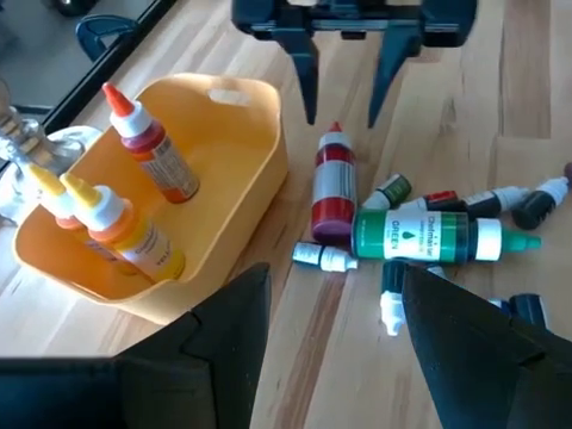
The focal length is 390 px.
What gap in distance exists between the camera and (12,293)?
372 mm

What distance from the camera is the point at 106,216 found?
0.261 meters

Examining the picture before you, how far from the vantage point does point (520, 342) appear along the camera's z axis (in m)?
0.063

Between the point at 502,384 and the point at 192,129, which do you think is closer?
the point at 502,384

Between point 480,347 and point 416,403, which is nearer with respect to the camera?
point 480,347

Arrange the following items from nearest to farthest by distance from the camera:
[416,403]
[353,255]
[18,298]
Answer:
1. [416,403]
2. [353,255]
3. [18,298]

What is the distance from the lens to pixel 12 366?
0.116 feet

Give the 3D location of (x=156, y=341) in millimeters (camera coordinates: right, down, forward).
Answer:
(-21, 21, 64)

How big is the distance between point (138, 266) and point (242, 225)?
0.277ft

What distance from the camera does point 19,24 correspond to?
132.57 inches

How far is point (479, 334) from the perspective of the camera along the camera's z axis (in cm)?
6.8

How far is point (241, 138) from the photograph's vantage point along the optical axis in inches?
15.30

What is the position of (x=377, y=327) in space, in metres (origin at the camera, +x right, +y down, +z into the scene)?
(0.063, 0.077, 0.261)

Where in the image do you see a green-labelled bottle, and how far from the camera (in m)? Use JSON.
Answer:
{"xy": [426, 234], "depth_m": 0.256}

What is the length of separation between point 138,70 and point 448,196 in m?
0.471

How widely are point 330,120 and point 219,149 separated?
11.8cm

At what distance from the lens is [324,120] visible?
398 mm

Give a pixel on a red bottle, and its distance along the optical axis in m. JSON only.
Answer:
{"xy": [331, 190], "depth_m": 0.297}

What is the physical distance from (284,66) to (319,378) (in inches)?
14.48
